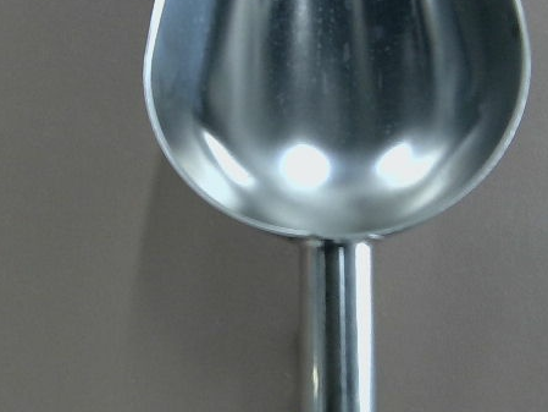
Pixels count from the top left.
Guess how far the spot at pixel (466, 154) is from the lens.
It's about 16.3 cm away.
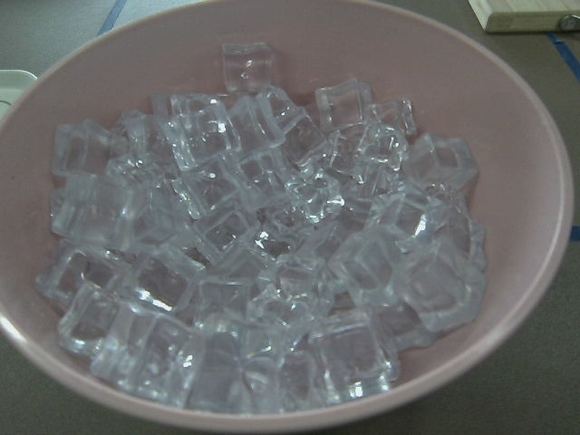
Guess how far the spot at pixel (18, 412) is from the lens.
It's about 18.7 cm away.
